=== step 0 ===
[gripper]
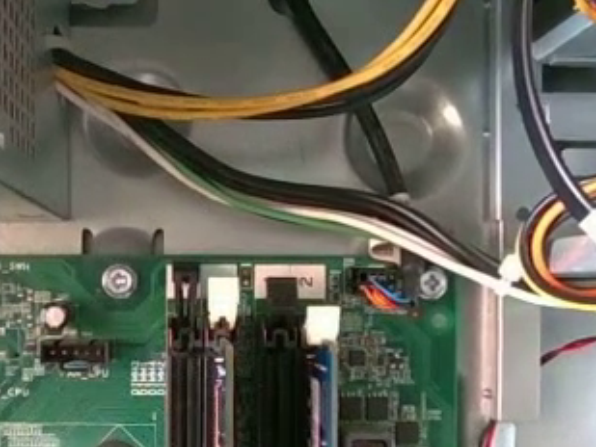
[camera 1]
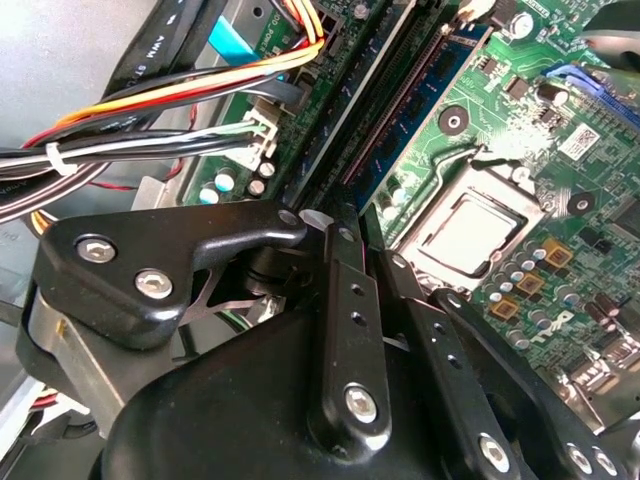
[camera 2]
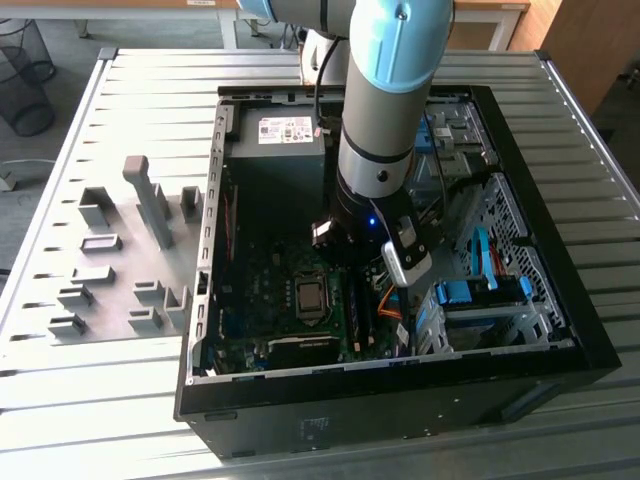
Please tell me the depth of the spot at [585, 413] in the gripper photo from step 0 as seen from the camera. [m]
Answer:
0.200 m
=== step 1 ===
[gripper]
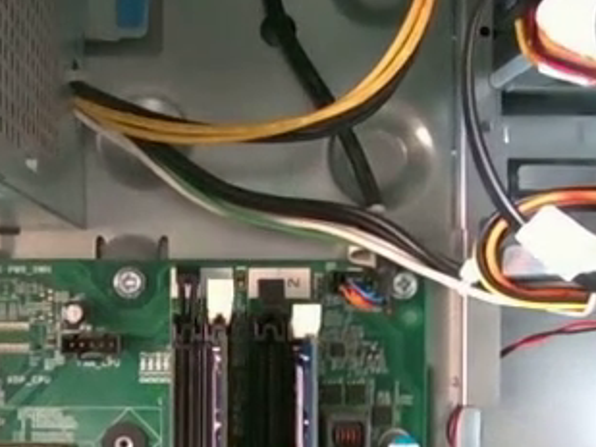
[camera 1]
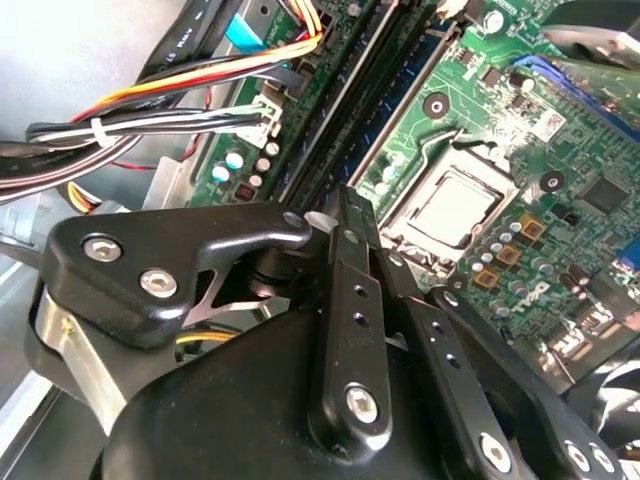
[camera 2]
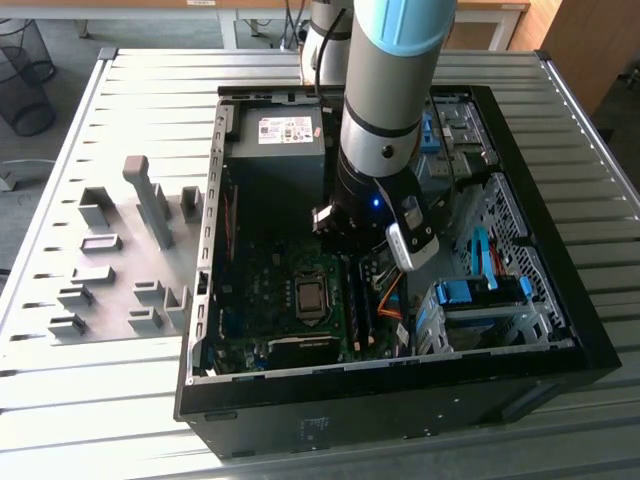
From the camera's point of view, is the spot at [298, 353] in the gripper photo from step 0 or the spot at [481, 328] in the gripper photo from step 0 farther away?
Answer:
The spot at [481, 328] in the gripper photo from step 0
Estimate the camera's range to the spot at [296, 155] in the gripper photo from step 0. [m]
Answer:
0.189 m
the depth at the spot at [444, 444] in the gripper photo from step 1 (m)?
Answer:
0.213 m
